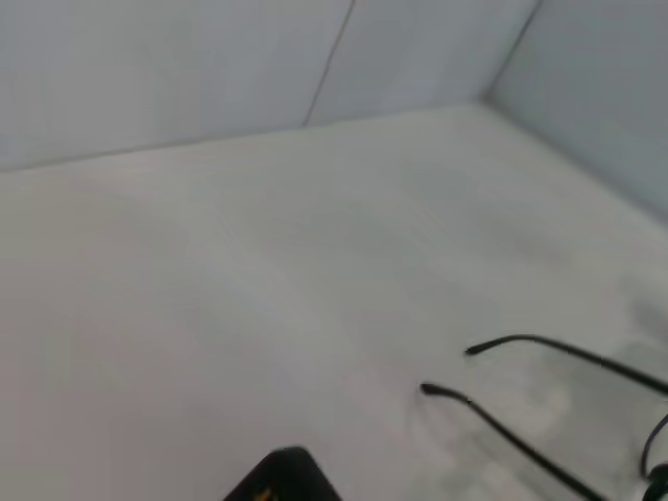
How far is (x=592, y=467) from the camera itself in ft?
1.412

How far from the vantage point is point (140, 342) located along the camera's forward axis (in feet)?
1.227

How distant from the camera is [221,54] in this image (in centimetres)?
49.5

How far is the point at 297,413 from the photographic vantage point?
0.375 metres

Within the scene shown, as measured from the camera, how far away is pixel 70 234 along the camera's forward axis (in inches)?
16.51

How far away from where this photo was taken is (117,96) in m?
0.457

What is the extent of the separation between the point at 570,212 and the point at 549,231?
68 mm

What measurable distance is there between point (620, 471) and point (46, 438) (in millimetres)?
362

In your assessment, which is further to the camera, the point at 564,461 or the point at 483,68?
the point at 483,68

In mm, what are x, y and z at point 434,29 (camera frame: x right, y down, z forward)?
(115, -240, 686)

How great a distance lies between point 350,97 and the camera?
0.663 meters

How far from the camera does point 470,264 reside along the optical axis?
1.835 feet

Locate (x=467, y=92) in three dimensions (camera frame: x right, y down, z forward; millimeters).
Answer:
(184, -212, 841)

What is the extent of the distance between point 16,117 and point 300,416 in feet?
0.870

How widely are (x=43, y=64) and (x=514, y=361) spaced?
1.260 ft

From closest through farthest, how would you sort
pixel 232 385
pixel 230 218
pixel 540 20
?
pixel 232 385 < pixel 230 218 < pixel 540 20

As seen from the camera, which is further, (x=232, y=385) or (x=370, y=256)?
(x=370, y=256)
